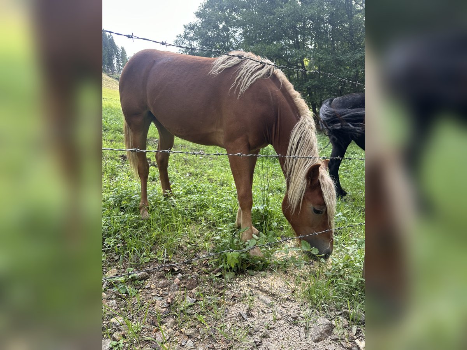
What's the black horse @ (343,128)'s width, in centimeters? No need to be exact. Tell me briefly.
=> About 55 cm, judging by the image.
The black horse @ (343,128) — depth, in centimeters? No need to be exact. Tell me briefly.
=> I'd estimate 387 cm.
